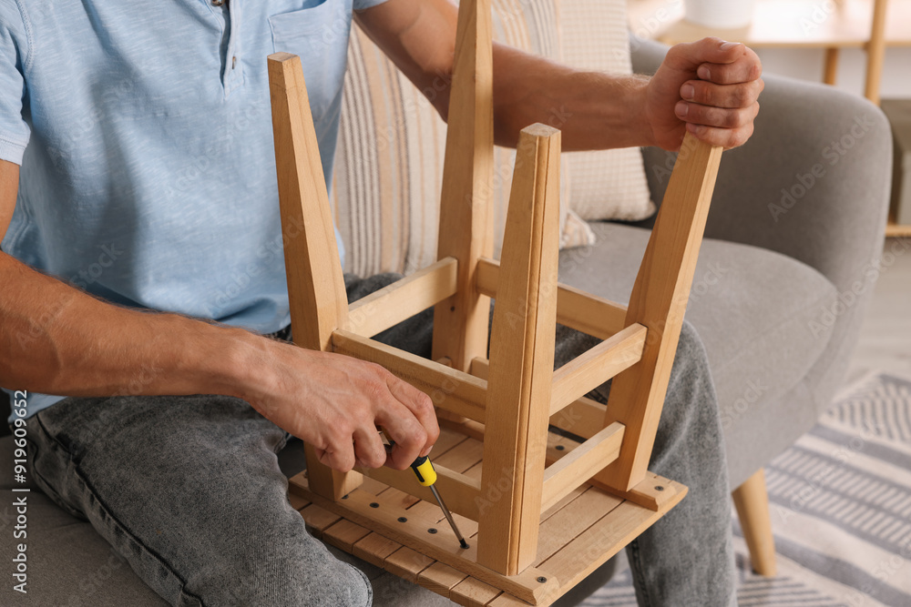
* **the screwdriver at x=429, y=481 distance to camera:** 1.22 meters
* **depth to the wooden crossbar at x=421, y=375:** 1.21 meters
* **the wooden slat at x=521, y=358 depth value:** 1.11 meters
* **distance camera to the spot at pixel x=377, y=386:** 1.16 meters
